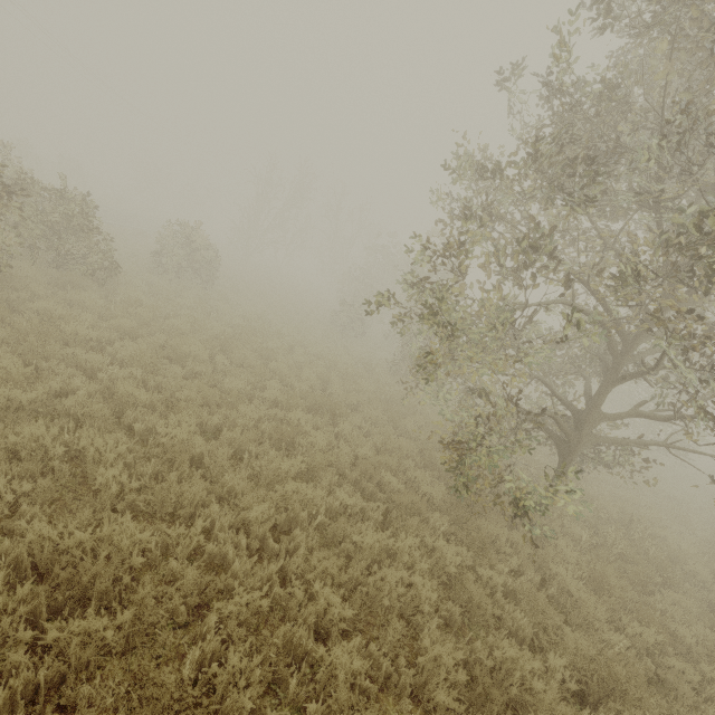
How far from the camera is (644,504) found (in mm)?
12625

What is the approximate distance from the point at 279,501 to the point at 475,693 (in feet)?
10.8

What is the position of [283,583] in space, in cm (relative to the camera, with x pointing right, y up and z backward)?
(-94, -285, -451)

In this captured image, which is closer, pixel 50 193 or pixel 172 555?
pixel 172 555

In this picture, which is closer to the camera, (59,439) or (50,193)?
(59,439)

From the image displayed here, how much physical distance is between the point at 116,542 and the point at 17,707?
46.6 inches

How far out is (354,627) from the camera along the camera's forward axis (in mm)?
4348

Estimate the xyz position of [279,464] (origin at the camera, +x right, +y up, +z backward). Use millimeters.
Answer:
(-1289, -1771, -5934)

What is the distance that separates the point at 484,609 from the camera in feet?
16.3

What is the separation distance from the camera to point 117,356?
25.3 feet

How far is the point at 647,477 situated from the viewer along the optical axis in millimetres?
16984

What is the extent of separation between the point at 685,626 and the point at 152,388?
10.9m

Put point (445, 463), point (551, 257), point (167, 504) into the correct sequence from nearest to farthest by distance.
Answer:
1. point (167, 504)
2. point (551, 257)
3. point (445, 463)

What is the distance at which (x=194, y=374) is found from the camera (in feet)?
28.1

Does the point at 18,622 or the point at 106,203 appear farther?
the point at 106,203

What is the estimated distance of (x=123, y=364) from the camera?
7.91m

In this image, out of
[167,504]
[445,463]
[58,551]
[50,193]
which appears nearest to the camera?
[58,551]

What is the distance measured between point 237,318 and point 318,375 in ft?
14.0

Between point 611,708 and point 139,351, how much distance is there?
9624mm

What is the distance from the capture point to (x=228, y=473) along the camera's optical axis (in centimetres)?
586

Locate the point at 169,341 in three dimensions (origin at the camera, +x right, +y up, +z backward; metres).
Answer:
(-4.64, 0.40, -8.81)

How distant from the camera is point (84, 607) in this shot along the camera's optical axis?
342 centimetres
